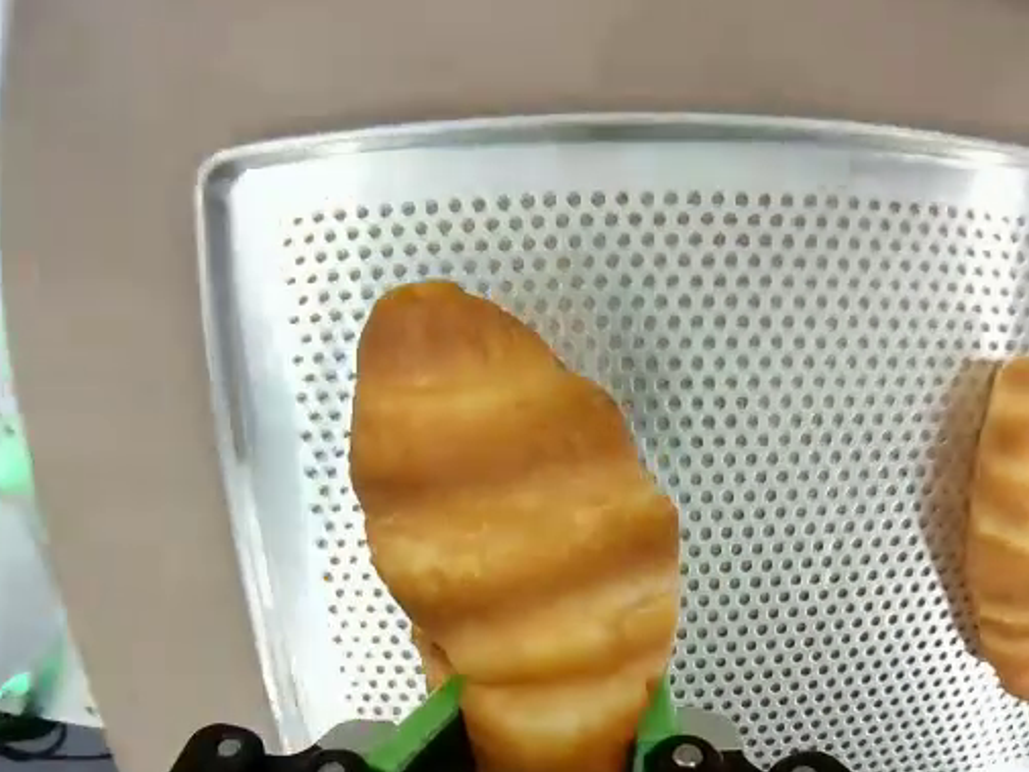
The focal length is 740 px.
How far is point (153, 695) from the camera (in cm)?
29.7
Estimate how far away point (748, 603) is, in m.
0.276
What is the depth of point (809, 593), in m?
0.273
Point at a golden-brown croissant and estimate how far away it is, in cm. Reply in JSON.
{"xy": [516, 548], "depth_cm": 10.8}
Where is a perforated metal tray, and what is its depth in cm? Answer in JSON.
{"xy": [761, 263], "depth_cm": 24.0}
